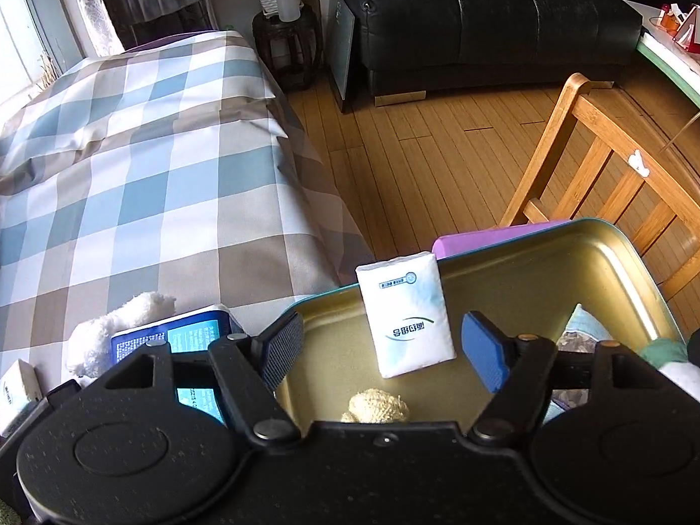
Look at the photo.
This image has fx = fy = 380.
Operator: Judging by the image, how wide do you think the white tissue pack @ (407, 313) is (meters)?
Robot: 0.049 meters
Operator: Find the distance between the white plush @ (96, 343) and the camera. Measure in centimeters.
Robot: 20.1 centimeters
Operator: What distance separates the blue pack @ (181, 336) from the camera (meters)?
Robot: 0.203 meters
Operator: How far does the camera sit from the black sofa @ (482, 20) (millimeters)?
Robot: 824 millimeters
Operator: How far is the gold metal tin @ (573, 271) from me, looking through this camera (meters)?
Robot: 0.290 meters
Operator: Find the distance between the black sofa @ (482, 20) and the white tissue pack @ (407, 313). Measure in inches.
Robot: 34.2 inches
